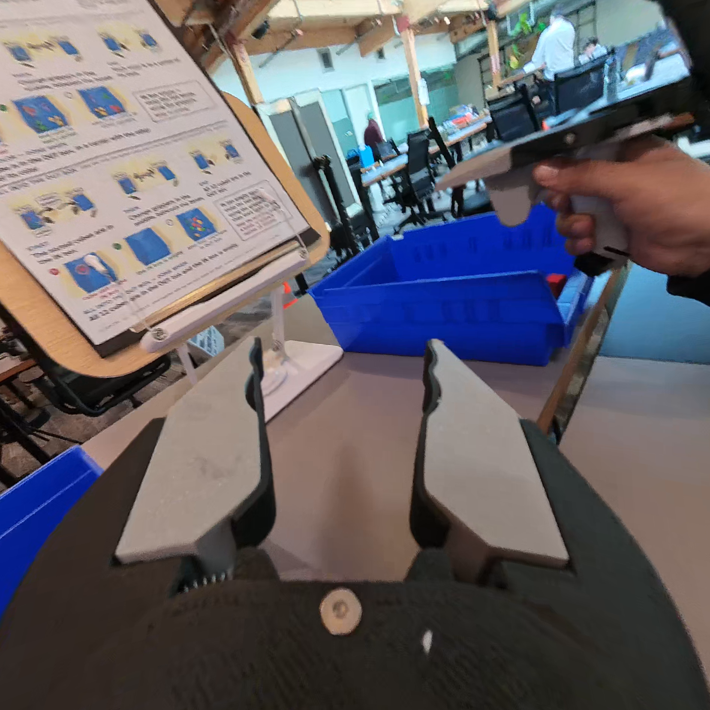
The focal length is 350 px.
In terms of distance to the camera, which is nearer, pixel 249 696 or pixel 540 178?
pixel 249 696

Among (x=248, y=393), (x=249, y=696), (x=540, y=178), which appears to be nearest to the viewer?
(x=249, y=696)

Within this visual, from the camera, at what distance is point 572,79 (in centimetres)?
313.6

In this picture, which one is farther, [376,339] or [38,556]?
[376,339]

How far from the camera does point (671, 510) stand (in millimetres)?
200

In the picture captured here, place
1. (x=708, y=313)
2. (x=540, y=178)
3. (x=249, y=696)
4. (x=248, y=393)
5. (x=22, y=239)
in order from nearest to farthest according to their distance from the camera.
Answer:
1. (x=249, y=696)
2. (x=248, y=393)
3. (x=540, y=178)
4. (x=22, y=239)
5. (x=708, y=313)

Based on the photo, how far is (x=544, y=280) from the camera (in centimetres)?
28.6

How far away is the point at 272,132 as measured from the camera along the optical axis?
80.4 centimetres

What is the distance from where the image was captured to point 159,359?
1.82 meters

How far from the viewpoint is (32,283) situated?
28.9 centimetres

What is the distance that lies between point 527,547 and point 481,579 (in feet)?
0.04

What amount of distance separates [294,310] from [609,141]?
23.26 inches

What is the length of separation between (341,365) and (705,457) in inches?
13.79

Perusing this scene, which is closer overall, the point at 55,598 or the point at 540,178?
the point at 55,598

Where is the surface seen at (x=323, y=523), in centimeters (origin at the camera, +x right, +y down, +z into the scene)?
(-2.5, 13.3, 26.5)

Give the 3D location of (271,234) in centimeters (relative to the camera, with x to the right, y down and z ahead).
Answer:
(-10.2, -14.4, 42.0)

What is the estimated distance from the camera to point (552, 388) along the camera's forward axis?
0.31 metres

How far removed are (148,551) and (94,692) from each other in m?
0.02

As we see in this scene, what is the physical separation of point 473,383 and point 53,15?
0.54 meters

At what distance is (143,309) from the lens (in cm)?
32.8

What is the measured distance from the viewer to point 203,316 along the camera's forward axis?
340 millimetres

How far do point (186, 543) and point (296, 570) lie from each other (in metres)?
0.22

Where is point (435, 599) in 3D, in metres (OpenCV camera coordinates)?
(0.012, 0.036, 0.050)
